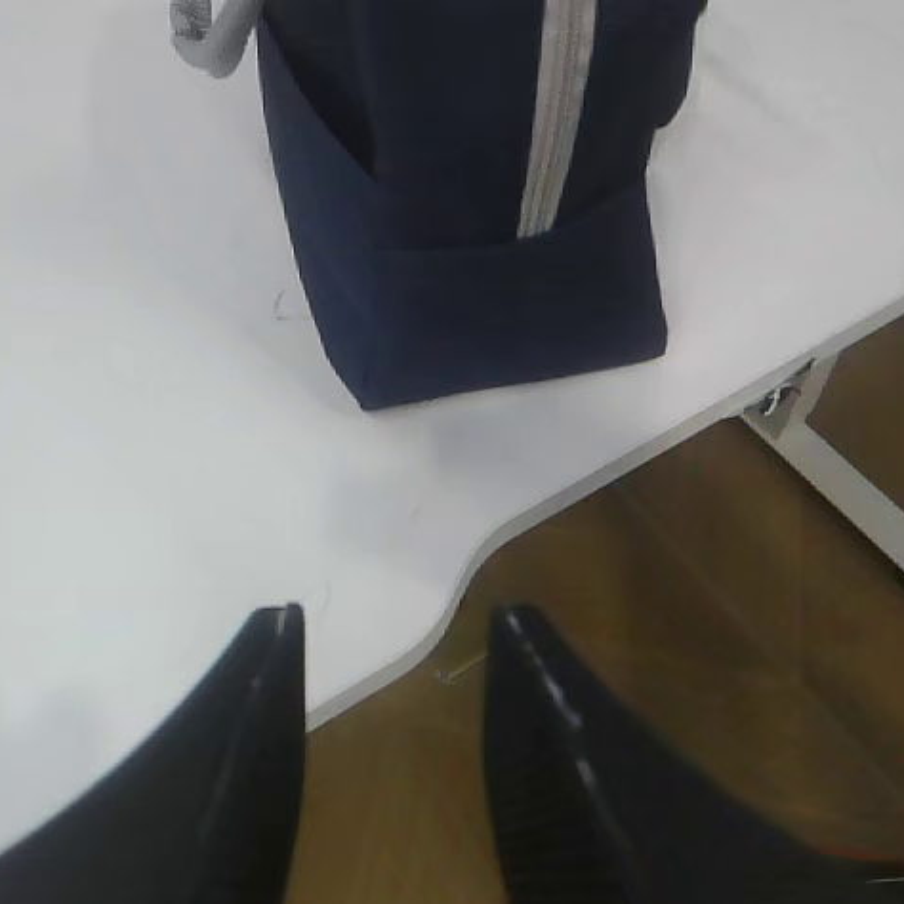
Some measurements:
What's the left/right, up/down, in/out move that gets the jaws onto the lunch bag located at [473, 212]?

0.03 m to the right, 0.03 m up, 0.22 m forward

